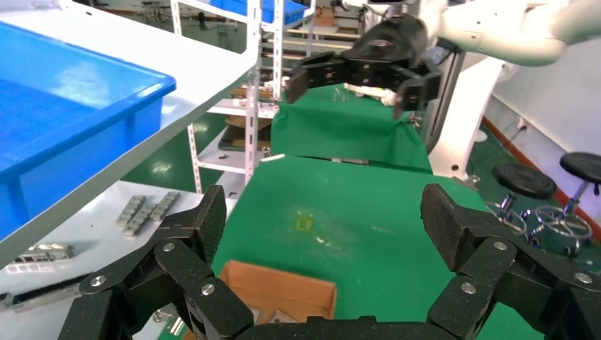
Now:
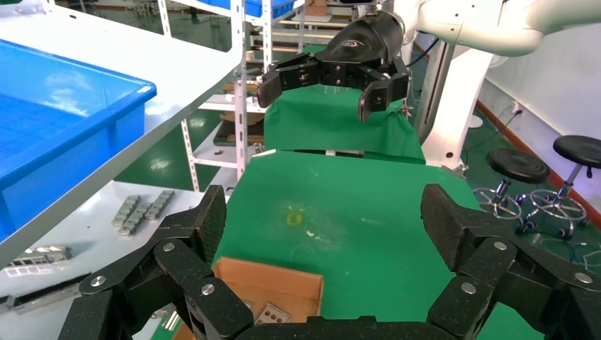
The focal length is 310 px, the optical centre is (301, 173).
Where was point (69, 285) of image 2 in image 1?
[69, 285]
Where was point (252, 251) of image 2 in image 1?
[261, 255]
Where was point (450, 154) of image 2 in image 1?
[455, 166]
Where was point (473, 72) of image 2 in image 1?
[482, 83]
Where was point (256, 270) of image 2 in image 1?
[267, 275]
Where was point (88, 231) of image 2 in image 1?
[92, 229]
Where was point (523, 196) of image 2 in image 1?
[528, 212]
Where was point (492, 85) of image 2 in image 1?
[497, 100]
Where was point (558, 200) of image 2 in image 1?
[563, 217]
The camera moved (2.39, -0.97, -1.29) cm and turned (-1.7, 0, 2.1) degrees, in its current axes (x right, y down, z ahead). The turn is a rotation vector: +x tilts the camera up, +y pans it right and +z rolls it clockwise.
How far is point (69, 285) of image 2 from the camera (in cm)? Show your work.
Match in image 1: (69, 285)
Lens distortion: small
Corrected for the turn = (69, 285) rotated by (1.7, 0, -2.1) degrees = (75, 283)
Disparity in x = 75 − 69 = 6 px, too small to triangulate
Depth by eye ≈ 62.5 cm
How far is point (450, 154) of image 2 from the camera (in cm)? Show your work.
Match in image 1: (455, 166)
Lens distortion: small
Corrected for the turn = (455, 166) rotated by (1.7, 0, -2.1) degrees = (455, 151)
Disparity in x = 455 − 450 = 5 px, too small to triangulate
Depth by eye ≈ 192.1 cm
